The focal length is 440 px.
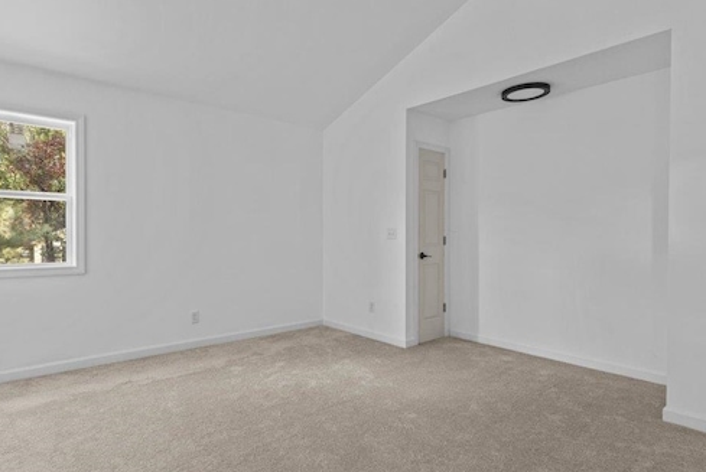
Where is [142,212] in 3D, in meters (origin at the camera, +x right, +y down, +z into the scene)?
(-2.03, -0.22, 4.07)

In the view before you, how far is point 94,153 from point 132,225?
717mm

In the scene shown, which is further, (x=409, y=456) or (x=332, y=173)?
(x=332, y=173)

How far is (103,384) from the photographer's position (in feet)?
10.8

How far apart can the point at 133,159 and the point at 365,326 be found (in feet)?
9.96

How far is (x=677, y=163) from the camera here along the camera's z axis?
2.95 metres

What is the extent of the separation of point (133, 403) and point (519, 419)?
259 cm

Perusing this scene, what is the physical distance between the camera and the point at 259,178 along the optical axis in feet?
16.4

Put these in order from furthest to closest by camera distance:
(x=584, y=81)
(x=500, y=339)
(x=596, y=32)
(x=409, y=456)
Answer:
(x=500, y=339) > (x=584, y=81) > (x=596, y=32) > (x=409, y=456)

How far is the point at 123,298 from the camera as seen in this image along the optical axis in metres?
3.95

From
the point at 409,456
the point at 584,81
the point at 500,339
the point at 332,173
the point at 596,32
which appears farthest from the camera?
the point at 332,173

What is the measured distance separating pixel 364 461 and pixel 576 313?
275 cm

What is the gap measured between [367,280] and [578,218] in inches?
86.2

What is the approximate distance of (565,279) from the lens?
4230mm

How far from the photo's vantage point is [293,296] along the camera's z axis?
5319mm

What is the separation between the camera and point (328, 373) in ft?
12.2

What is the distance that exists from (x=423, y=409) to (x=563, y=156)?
2.71 meters

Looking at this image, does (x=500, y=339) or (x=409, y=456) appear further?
(x=500, y=339)

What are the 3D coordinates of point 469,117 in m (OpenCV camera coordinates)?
(1.26, -1.29, 4.94)

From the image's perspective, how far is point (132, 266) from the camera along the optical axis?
13.1 feet

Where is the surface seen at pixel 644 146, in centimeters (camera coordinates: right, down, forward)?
(234, -72, 377)

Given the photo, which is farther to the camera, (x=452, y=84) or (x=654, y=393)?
(x=452, y=84)

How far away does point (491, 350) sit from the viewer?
14.9 feet
